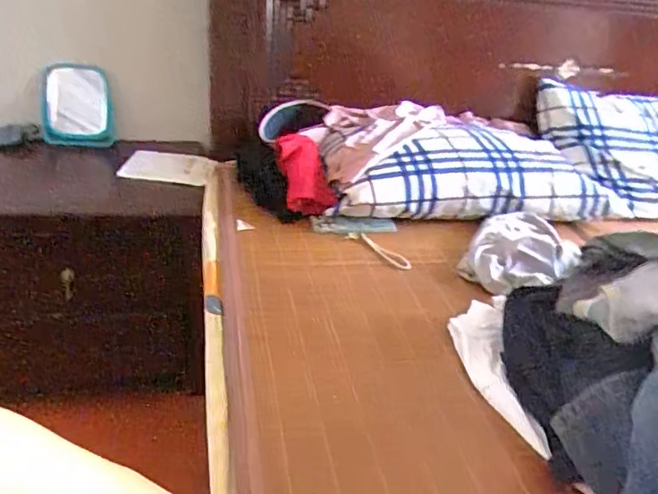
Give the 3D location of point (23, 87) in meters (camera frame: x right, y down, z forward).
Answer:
(-0.651, -0.340, 1.160)

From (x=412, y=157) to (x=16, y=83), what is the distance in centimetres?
85.6

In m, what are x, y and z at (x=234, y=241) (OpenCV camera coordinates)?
(-0.167, -0.010, 0.962)

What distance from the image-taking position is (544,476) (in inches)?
23.70

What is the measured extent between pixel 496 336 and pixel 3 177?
3.681 ft

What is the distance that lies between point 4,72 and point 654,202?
143.5 cm

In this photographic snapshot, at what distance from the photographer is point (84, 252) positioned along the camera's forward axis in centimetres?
103.5

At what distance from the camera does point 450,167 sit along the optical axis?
106.5cm

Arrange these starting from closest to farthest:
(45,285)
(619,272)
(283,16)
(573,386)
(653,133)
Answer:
(573,386)
(619,272)
(45,285)
(283,16)
(653,133)

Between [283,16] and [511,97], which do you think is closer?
[283,16]

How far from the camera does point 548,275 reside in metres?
0.925

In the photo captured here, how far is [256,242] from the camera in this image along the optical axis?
0.967 meters

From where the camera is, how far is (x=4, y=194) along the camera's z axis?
49.02 inches

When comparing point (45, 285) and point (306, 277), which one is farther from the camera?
point (45, 285)

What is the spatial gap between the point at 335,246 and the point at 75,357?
54.4 cm

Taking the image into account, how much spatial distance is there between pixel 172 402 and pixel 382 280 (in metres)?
0.491

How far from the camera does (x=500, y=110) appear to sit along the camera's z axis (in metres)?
1.637

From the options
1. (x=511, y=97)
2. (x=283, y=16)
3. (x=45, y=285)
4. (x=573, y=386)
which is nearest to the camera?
(x=573, y=386)

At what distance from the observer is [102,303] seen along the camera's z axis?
1.046m

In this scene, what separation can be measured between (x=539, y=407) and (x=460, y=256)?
1.274 feet

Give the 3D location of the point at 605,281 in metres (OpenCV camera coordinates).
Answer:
(0.381, 0.047, 0.749)

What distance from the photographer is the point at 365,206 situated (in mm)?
1028

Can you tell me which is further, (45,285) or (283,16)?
(283,16)
